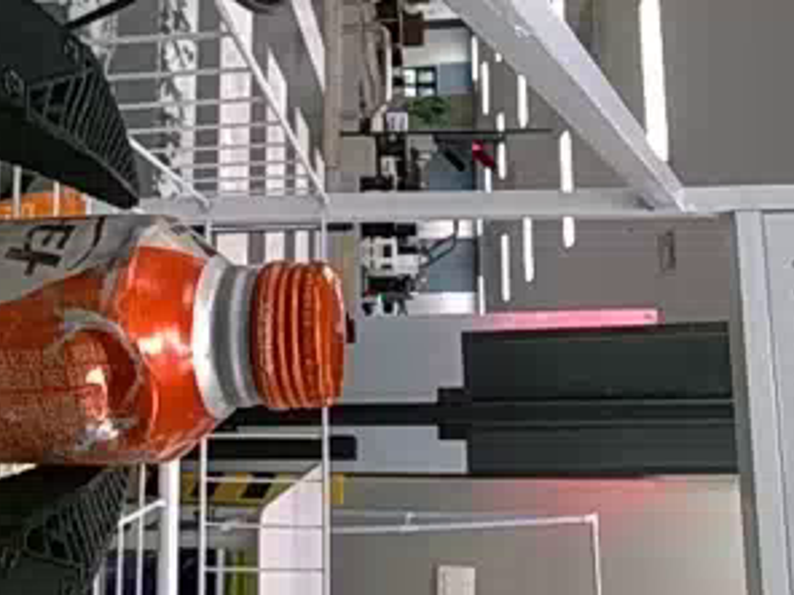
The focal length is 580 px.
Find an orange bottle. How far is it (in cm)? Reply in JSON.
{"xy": [79, 339], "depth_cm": 12.4}
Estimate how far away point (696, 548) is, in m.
1.80
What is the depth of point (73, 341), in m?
0.12
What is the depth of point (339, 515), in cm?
196.8
